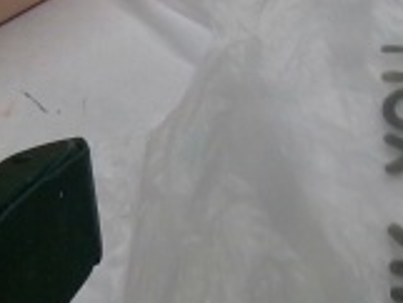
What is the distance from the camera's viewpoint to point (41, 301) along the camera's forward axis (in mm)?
78

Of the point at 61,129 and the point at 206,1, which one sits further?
the point at 206,1

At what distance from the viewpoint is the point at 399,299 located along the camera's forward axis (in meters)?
0.17

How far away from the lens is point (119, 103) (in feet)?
0.86

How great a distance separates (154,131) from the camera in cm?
24.3

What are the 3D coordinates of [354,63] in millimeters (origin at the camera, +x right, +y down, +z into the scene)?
(70, -41, 243)

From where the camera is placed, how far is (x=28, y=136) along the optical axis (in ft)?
0.85

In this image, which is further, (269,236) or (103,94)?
(103,94)

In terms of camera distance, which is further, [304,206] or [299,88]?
[299,88]

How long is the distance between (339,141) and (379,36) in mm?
71

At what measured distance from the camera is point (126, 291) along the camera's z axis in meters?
0.19

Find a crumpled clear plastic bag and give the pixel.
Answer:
(314, 91)

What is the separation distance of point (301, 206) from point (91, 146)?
97 mm

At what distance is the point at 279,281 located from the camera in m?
0.18

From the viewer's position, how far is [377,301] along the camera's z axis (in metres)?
0.17

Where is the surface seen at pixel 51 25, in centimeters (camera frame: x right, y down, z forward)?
(-8.0, -6.9, 32.0)

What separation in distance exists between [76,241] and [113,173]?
0.15 metres
